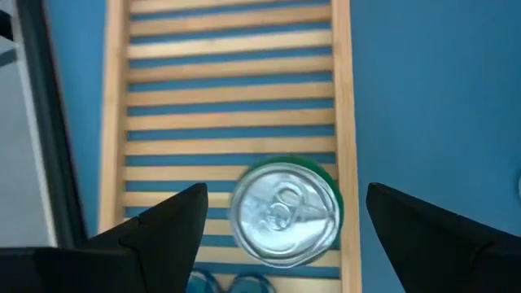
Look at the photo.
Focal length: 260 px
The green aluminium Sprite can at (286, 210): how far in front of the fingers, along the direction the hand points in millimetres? About 27 mm.
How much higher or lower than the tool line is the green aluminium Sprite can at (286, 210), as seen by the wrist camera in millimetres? Looks like 25 mm down.
